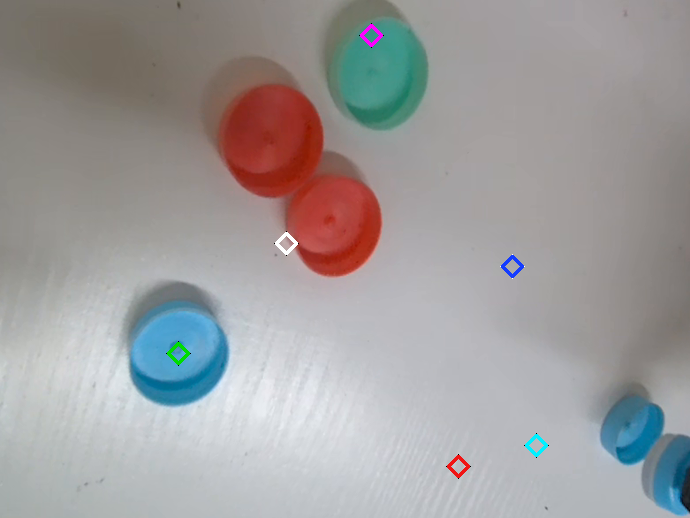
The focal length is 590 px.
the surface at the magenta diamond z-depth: 6in
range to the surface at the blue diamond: 8in
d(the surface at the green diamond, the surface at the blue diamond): 4in
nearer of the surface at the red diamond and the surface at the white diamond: the surface at the white diamond
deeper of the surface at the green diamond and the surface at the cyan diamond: the surface at the cyan diamond
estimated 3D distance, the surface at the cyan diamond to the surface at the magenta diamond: 6in
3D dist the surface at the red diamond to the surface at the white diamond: 4in
